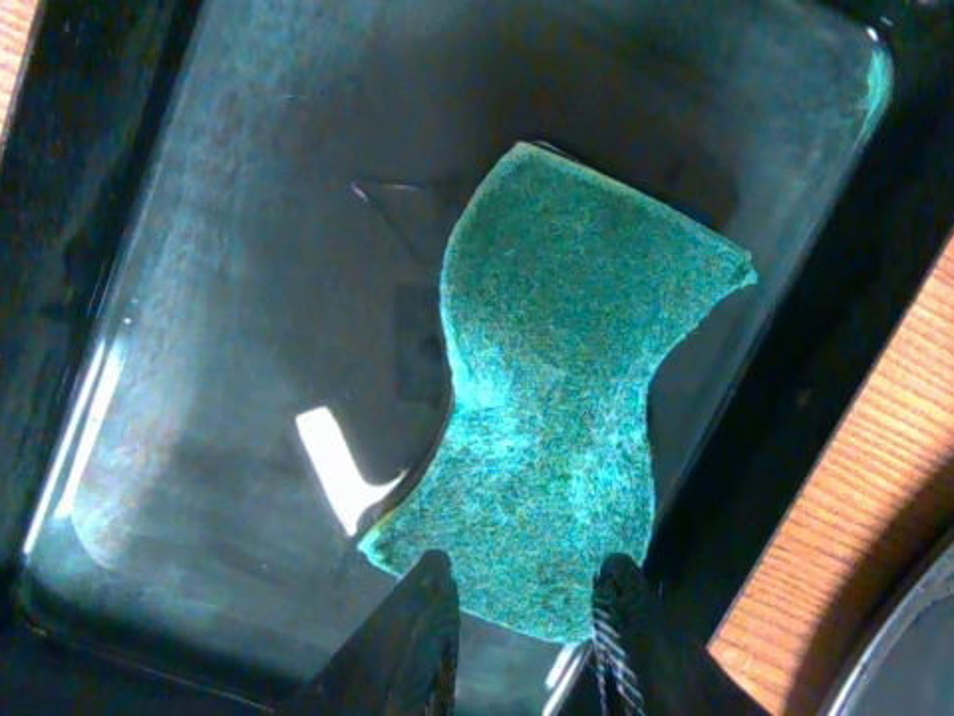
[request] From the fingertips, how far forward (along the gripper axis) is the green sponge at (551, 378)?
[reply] roughly 76 millimetres
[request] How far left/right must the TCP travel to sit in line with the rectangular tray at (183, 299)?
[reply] left 92 millimetres
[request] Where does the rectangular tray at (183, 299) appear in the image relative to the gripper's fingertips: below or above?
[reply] above
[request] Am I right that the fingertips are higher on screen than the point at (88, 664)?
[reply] yes
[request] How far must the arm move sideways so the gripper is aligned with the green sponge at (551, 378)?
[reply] right 7 millimetres
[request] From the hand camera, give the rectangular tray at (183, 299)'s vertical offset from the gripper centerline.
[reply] up 10 millimetres
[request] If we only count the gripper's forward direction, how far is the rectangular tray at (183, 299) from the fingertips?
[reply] roughly 93 millimetres
